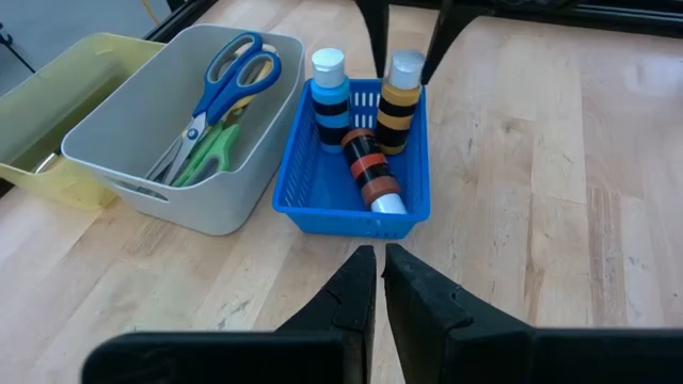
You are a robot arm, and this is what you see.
> Is this statement true or false: the blue-handled scissors near (231, 79) is not to the left of the brown-orange bottle near (372, 175)?
false
> Hit the blue-handled scissors near (231, 79) from its right side, as seen in the image: would it move toward the picture's middle?
no
> Of two statements, 'the grey tray near (140, 160) is left of the centre' and 'the grey tray near (140, 160) is right of the centre', which is false, the second or the first?
the second
